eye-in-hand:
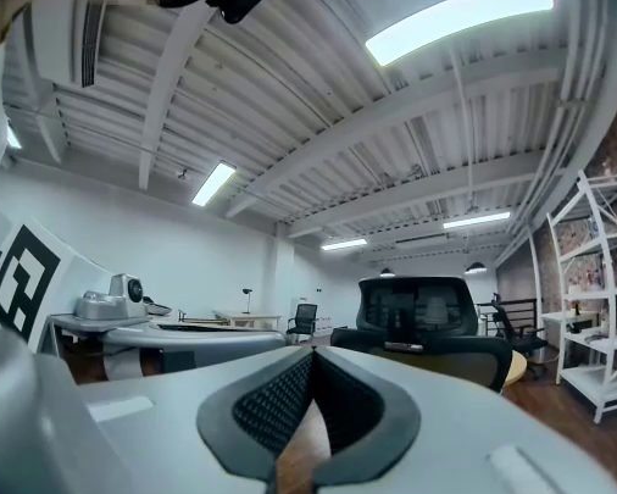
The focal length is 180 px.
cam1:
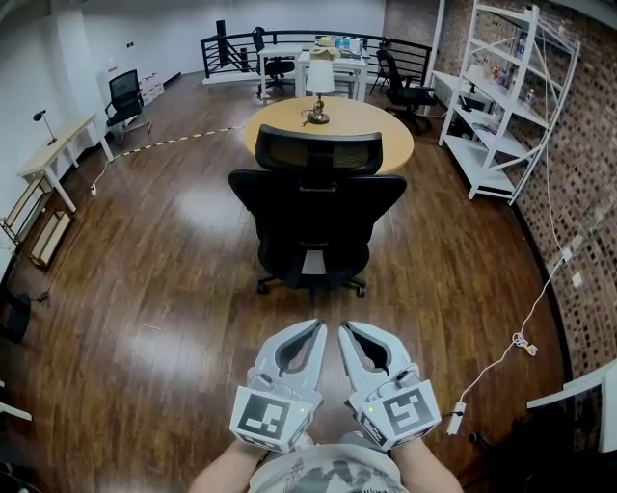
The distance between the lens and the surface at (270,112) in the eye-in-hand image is 1.79 m.
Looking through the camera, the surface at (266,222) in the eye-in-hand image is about 4.29 m away.
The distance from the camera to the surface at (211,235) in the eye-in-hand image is 3.39 m.
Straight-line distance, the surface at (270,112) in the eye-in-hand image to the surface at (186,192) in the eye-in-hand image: 2.32 m.
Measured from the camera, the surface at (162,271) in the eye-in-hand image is 2.71 m away.
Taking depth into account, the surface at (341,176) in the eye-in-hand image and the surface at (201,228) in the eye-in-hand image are 2.70 m apart.
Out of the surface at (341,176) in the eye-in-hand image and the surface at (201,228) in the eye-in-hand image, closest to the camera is the surface at (341,176) in the eye-in-hand image.
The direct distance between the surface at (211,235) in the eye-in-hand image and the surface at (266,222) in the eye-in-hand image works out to 1.32 m.
